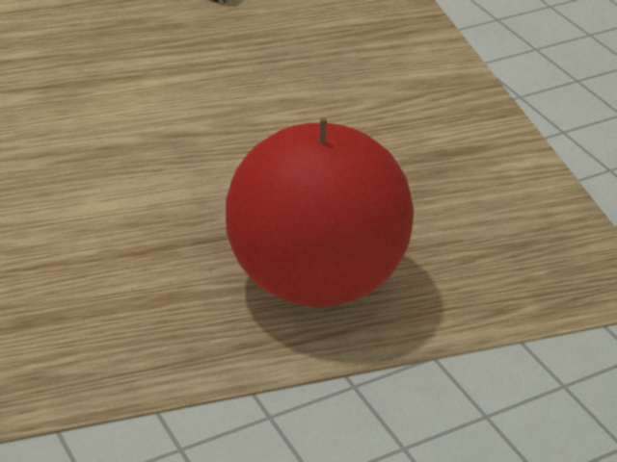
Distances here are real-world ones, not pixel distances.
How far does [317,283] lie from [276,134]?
62 millimetres

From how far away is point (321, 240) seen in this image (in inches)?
19.58

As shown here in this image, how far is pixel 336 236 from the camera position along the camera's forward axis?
49.8 cm

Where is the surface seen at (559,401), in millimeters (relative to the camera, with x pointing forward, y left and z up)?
(503, -92, -63)

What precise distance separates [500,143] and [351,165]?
15.3 centimetres

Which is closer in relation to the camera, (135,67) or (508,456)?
(508,456)

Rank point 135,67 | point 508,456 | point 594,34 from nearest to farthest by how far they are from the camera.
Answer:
1. point 508,456
2. point 135,67
3. point 594,34

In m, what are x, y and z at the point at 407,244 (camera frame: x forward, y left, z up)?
(0.525, -0.038, -0.005)

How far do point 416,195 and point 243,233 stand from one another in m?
0.12

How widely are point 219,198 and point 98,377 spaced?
0.12 m

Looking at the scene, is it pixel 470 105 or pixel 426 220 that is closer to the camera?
pixel 426 220

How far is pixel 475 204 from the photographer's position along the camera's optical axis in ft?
1.96

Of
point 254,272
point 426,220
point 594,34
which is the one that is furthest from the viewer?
point 594,34

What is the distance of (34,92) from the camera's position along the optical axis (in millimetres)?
660

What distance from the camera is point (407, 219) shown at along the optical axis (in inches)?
20.38

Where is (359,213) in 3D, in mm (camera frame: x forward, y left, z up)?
(499, -18, 7)

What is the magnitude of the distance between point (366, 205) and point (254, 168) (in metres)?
0.04

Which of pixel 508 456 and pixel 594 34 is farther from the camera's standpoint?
pixel 594 34

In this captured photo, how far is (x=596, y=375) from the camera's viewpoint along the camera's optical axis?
1.690 feet

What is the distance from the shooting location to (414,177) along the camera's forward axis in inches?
24.14

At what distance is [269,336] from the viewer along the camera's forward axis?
20.70 inches

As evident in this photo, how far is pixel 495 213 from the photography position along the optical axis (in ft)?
1.95

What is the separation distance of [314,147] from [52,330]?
0.12 metres
